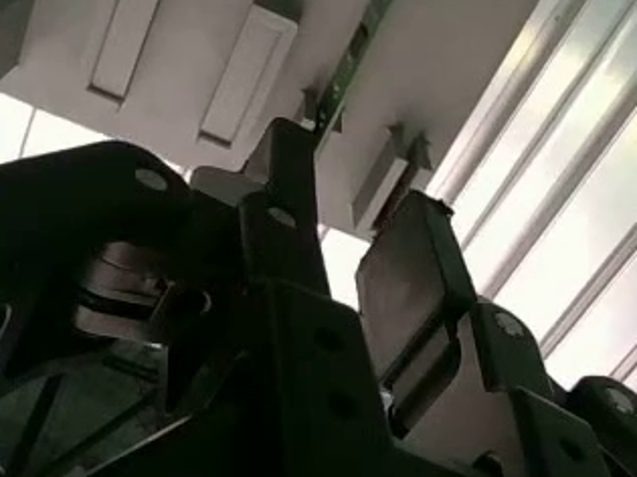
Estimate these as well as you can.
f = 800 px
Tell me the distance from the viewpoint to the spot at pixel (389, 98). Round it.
Around 12 inches
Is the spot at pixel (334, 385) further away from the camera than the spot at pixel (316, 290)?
Nope
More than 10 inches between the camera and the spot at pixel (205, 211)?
Nope
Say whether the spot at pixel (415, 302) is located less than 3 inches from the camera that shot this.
Nope
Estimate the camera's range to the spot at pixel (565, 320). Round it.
Around 14 inches
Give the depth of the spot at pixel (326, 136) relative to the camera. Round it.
Around 12 inches
